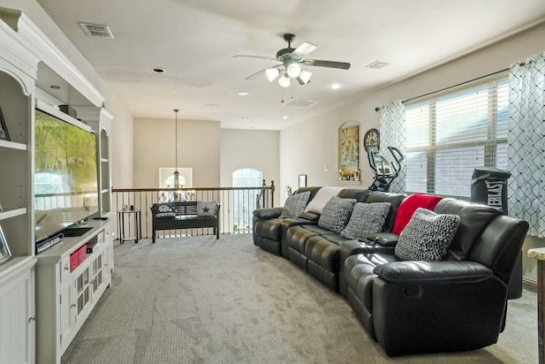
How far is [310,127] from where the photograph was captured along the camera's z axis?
8.26 metres

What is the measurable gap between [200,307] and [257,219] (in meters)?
2.41

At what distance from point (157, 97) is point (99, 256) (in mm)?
3987

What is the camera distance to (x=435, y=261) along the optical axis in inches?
89.2

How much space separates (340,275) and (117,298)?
2.17 metres

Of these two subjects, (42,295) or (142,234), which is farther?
(142,234)

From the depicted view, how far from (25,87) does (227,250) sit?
3610mm

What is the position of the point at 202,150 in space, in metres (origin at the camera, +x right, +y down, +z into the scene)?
(-1.96, -0.88, 8.51)

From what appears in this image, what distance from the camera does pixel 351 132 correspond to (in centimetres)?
641

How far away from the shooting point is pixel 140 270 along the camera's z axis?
3775 mm

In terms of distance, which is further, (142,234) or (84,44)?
(142,234)

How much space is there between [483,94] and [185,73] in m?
3.99

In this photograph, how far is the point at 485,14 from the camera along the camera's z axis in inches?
113

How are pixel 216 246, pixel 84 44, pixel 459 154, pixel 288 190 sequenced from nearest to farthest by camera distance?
1. pixel 84 44
2. pixel 459 154
3. pixel 216 246
4. pixel 288 190

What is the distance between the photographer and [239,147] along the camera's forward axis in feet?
33.4

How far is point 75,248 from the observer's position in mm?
2038

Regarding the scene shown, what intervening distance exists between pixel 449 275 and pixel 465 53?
10.4ft

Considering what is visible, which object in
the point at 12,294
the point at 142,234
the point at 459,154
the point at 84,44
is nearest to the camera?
the point at 12,294

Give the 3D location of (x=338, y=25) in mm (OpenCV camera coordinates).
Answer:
(672, -1593, 3079)

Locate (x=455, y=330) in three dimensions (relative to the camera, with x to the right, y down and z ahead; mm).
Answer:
(1180, 961, 1963)

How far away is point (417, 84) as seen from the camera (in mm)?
4688

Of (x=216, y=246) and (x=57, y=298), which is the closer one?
(x=57, y=298)

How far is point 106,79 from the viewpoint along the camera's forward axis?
4.73m
